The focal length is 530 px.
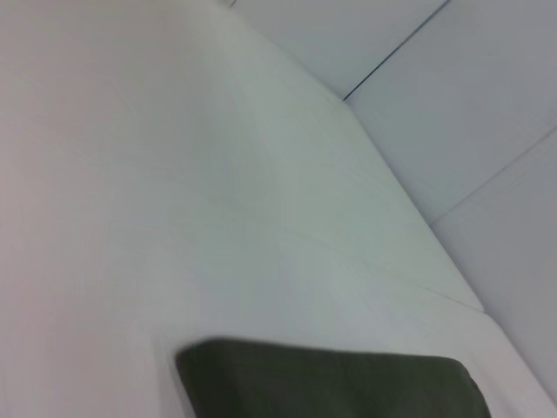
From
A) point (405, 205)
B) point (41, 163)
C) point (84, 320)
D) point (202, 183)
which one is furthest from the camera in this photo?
point (405, 205)

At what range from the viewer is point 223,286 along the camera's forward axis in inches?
14.77

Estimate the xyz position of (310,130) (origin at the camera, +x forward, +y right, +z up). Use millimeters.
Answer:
(852, 61, 131)

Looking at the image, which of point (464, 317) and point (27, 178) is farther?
point (464, 317)

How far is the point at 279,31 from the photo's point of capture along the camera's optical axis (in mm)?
1026

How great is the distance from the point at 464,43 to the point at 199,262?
877 mm

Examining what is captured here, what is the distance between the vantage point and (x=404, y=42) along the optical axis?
3.775 feet

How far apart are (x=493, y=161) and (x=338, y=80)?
1.288ft

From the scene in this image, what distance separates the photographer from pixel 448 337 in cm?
64.9

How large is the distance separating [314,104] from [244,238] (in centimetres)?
60.0

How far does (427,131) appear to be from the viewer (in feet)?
3.446

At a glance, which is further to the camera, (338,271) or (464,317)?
(464,317)

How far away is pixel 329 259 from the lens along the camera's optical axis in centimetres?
54.9

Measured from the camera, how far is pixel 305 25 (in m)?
1.035

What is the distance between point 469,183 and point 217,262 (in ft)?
2.302

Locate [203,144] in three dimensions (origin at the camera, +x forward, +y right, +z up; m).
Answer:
(0.512, -0.067, 0.065)

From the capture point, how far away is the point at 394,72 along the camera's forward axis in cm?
114.5

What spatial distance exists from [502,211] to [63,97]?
0.757m

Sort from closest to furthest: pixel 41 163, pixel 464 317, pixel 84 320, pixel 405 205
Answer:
pixel 84 320 < pixel 41 163 < pixel 464 317 < pixel 405 205

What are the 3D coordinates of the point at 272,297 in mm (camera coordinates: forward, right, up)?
(414, 0, -67)

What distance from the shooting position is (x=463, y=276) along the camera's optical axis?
92.1cm

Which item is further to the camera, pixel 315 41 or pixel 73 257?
pixel 315 41
